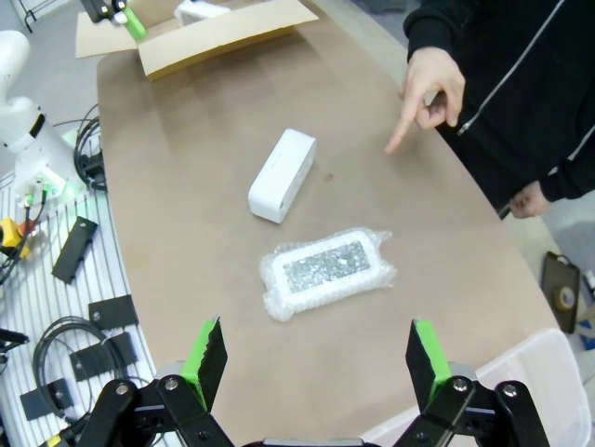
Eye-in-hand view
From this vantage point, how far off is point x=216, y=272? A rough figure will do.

Its depth is about 48 cm.

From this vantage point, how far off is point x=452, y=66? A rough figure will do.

Its depth is about 40 cm.

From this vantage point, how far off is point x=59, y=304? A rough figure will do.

Its depth is about 59 cm.

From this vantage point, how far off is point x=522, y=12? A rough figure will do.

Its depth is about 39 cm.

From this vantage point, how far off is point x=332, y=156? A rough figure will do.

Its depth is about 56 cm.

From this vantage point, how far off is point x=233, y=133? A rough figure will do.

Its depth is about 58 cm.

